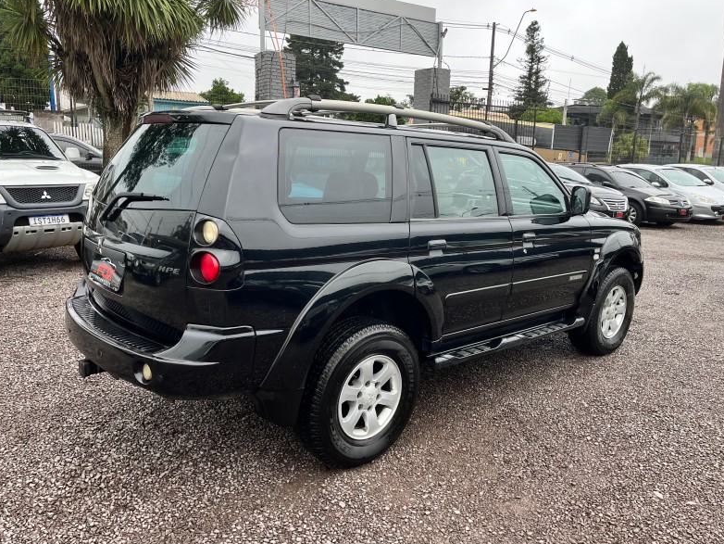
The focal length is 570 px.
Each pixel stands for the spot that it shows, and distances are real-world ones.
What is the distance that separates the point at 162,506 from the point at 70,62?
849 cm

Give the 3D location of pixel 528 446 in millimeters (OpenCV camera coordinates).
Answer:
(933, 978, 3189)

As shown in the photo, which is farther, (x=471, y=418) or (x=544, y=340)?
(x=544, y=340)

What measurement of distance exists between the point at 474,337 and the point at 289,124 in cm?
177

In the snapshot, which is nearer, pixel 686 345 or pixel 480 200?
pixel 480 200

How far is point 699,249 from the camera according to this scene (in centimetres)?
1087

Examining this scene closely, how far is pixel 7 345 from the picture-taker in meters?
4.34

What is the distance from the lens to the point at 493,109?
19.9 metres

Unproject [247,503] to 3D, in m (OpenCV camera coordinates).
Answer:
(-0.52, 1.05, 2.58)

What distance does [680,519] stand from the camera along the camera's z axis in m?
2.60

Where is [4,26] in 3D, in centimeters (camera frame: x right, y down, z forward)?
(-558, -383, 883)

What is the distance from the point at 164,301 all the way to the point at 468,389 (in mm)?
2250

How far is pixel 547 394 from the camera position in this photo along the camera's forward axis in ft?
12.8

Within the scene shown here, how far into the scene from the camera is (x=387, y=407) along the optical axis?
2984 millimetres

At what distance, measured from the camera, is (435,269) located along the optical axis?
3.10 meters

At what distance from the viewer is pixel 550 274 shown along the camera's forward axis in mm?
3897

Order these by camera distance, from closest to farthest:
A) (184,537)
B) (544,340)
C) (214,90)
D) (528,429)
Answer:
(184,537), (528,429), (544,340), (214,90)

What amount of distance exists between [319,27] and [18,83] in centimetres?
984

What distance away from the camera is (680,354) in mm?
4798

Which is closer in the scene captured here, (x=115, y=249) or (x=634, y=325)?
(x=115, y=249)

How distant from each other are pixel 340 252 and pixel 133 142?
1373 millimetres

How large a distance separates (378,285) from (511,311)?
4.23 feet

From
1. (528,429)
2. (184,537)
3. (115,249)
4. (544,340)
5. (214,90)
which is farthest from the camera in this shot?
(214,90)
